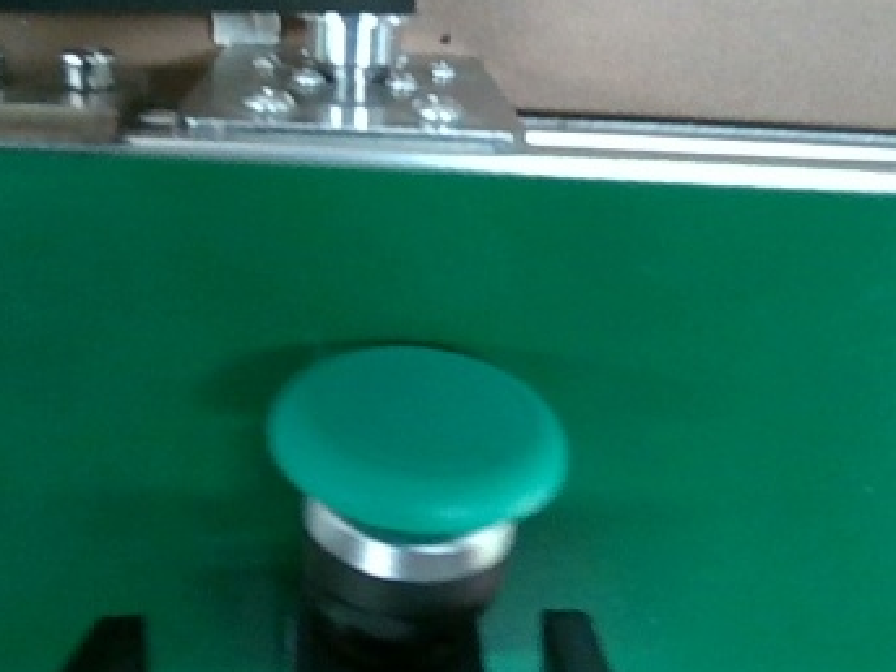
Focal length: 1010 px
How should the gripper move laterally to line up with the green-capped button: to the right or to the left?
Right
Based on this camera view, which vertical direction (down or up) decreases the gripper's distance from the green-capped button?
Up
